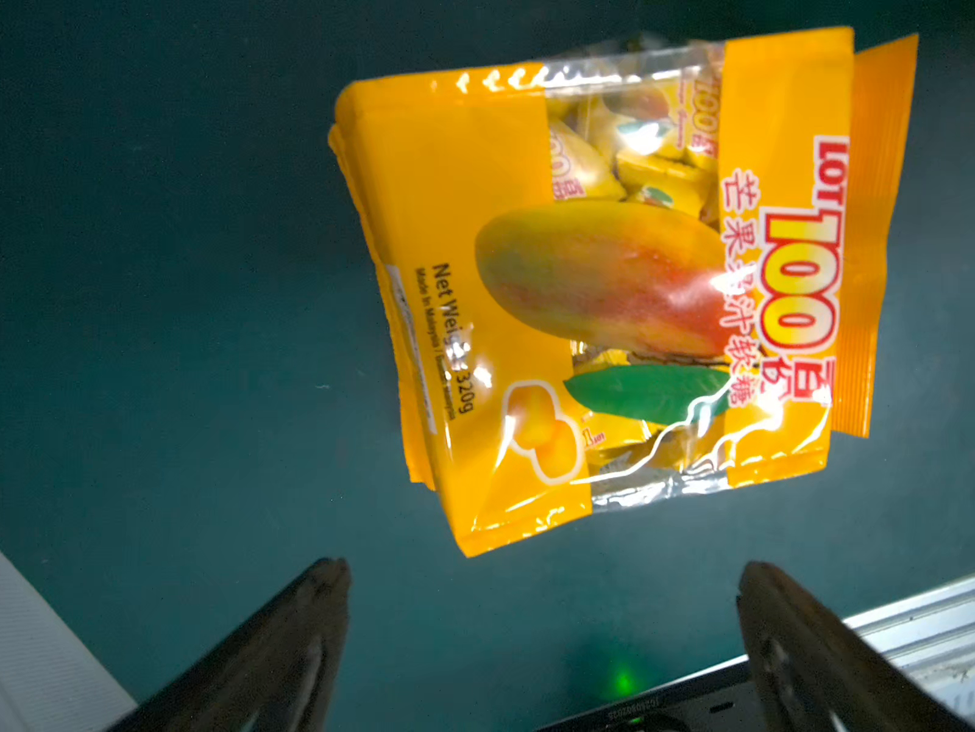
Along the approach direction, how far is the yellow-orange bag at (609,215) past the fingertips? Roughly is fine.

6 cm

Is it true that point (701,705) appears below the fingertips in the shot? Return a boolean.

True

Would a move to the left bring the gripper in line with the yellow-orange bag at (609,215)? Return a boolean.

False

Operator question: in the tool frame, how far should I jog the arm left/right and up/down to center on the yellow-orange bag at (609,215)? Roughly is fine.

Right 2 cm, then up 7 cm

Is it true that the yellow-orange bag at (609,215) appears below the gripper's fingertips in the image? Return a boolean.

False

